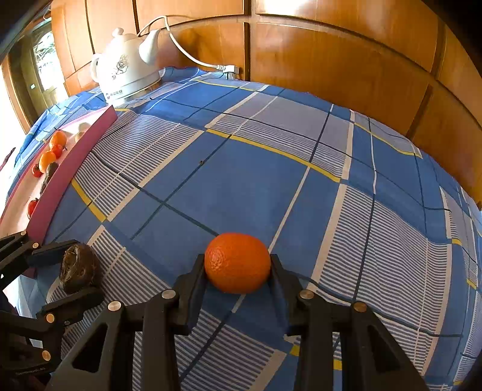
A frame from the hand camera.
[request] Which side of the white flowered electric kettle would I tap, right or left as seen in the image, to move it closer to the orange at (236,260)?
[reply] Left
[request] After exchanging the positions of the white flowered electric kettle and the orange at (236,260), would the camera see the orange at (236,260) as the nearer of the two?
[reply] No
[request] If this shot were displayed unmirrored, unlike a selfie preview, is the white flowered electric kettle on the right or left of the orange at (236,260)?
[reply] Left
